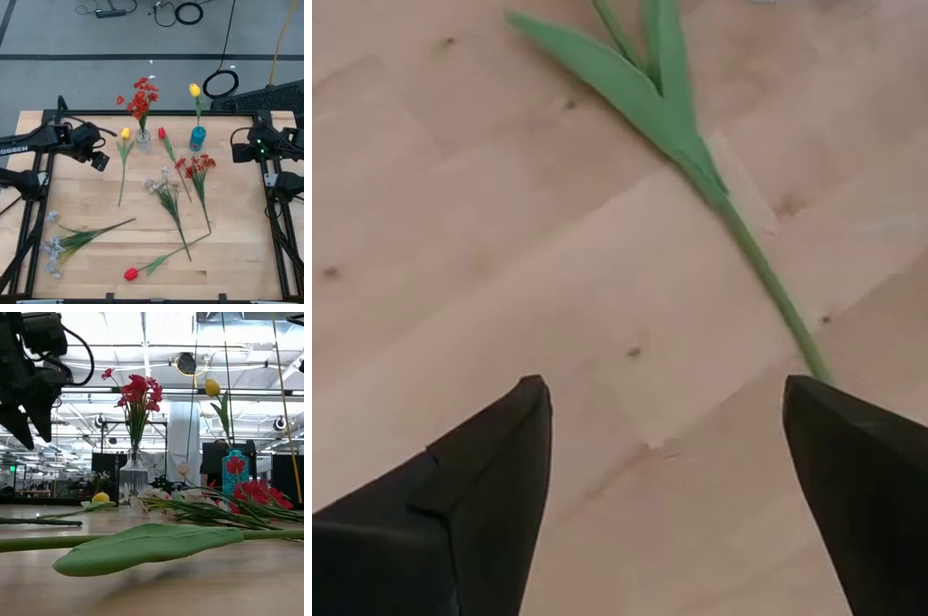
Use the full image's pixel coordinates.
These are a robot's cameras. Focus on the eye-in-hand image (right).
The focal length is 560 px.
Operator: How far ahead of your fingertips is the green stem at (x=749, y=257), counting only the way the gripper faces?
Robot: 128 millimetres
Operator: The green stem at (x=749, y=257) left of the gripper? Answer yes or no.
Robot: no
